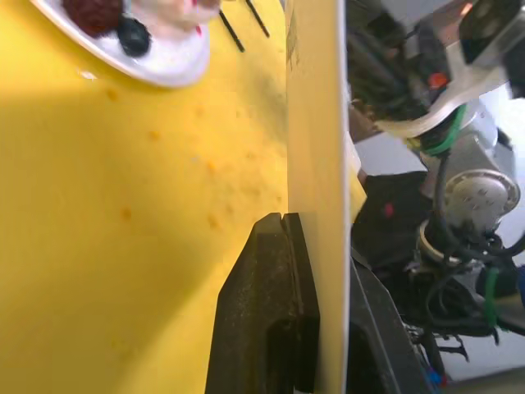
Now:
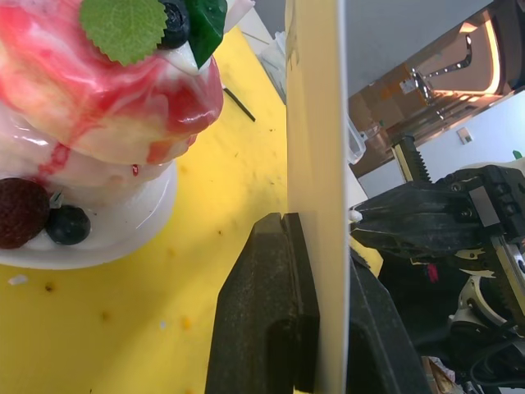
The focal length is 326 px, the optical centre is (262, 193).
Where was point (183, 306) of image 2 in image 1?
[209, 155]
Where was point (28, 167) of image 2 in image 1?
out of view
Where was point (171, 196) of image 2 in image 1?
[206, 56]
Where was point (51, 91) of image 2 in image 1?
out of view
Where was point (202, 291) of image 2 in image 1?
[223, 150]
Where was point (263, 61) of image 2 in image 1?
out of view
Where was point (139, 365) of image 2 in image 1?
[178, 181]
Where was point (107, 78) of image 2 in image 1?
out of view
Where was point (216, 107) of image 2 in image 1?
out of view
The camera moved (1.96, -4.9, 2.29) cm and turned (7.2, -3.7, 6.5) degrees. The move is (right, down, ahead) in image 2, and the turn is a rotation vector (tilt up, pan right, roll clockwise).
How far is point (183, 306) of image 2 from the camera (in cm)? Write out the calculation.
Match in image 1: (209, 155)
Lens distortion: small
Without the rotation = (209, 155) rotated by (-7.2, 3.7, -6.5) degrees = (229, 201)
Shift in y = 201 - 306 = -105 px
Pixels from centre = 201 - 193 = 8 px
Depth = (focal length * move down - pixels from centre * move ahead) / shift = (326 * (-4.9) - 8 * 2.29) / (-105) = (-1597.4 - 18.32) / (-105) = -1615.72 / (-105) = 15.4 cm
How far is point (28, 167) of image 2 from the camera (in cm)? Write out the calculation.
Match in image 1: out of view, so can't triangulate
Depth by eye ≈ 9.8 cm
